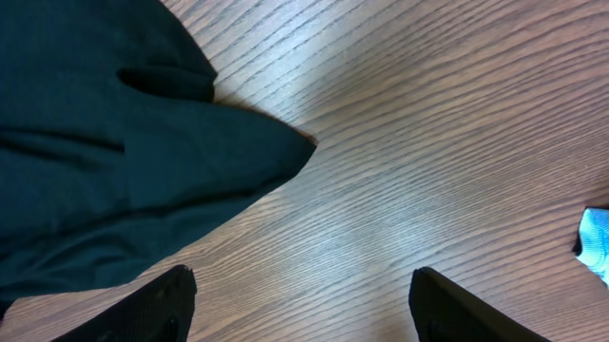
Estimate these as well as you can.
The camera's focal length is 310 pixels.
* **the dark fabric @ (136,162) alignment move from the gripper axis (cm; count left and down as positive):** 15, 4
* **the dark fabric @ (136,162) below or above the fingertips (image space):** above
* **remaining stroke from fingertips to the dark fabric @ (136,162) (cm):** 19
